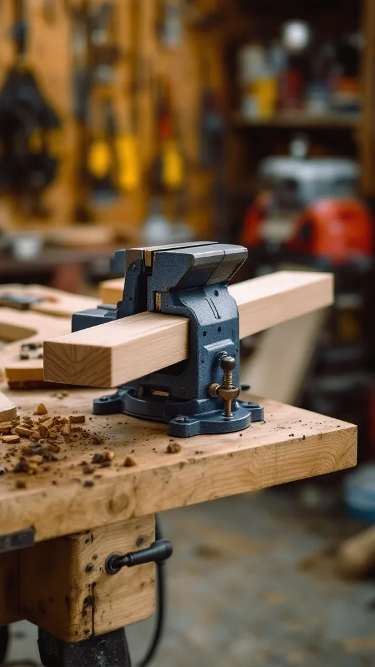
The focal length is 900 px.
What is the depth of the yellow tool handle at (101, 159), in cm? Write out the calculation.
Endpoints: (99, 139), (99, 179)
Physical size: about 20.0 cm
Size in the image = 179 - 139 = 40 px
Distance = focal length * physical size / size in the image = 900 * 20.0 / 40 = 450.0 cm
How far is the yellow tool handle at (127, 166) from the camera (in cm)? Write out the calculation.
Endpoints: (126, 134), (129, 191)
Physical size: about 29.7 cm
Size in the image = sqrt((129 - 126)^2 + (191 - 134)^2) = 57 px
Distance = focal length * physical size / size in the image = 900 * 29.7 / 57 = 468.9 cm
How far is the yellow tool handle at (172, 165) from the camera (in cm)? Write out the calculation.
Endpoints: (172, 140), (172, 189)
Physical size: about 26.3 cm
Size in the image = 189 - 140 = 49 px
Distance = focal length * physical size / size in the image = 900 * 26.3 / 49 = 483.1 cm
